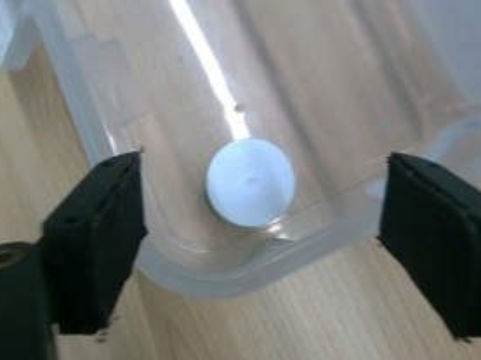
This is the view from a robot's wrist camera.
Input: Tell me how wide the small white round cap is.
Output: 2 in
Input: Figure out whether the box or the small white round cap is nearer the camera.
Output: the box
Input: Give me the direct distance from the small white round cap at (x=250, y=181) to the box at (x=80, y=108).
Output: 4 in
